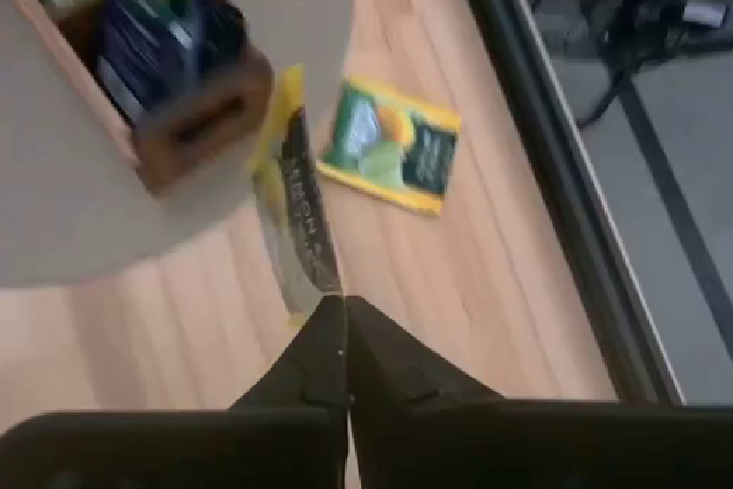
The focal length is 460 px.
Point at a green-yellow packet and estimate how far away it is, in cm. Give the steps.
Position in the image: (386, 158)
Endpoints: (335, 125), (451, 165)
Span in pixels = sqrt((451 - 335)**2 + (165 - 125)**2) = 123 px
Real span ~ 7.2 cm
Depth = focal length * real span / span in pixels = 460 * 7.2 / 123 = 26.9 cm
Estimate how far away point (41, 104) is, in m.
0.247
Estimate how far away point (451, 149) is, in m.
0.271
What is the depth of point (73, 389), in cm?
22.1
